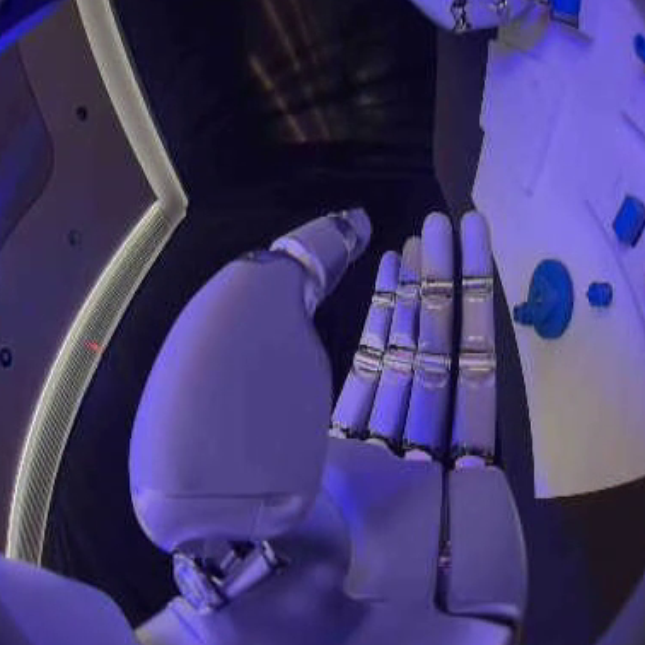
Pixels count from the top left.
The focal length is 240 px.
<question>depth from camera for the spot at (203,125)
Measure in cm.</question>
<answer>97.5 cm</answer>
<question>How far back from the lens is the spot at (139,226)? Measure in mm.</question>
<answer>987 mm</answer>
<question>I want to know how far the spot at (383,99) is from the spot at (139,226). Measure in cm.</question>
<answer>129.9 cm</answer>
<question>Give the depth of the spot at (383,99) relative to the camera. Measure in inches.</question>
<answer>30.7 in</answer>
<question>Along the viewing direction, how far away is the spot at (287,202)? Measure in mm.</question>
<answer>1053 mm</answer>
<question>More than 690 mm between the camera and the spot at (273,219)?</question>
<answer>Yes</answer>
